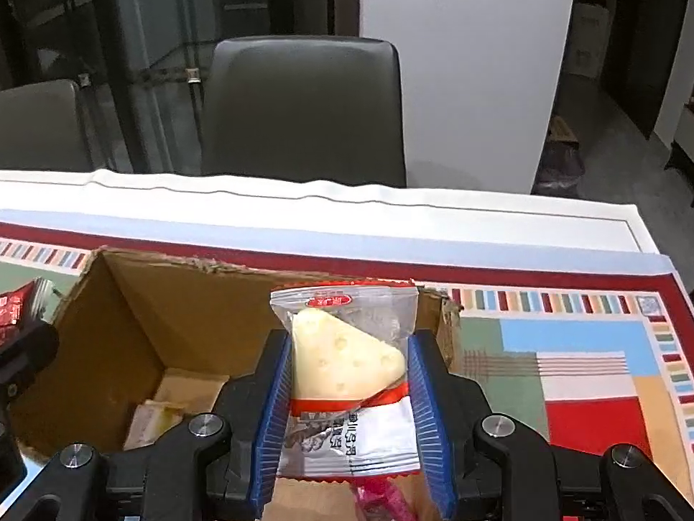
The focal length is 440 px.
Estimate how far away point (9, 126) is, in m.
0.668
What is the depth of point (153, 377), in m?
0.330
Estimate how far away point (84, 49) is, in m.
1.392
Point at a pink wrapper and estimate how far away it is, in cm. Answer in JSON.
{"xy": [387, 512], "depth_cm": 23.3}
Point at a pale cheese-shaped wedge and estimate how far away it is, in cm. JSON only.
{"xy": [344, 353], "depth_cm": 11.1}
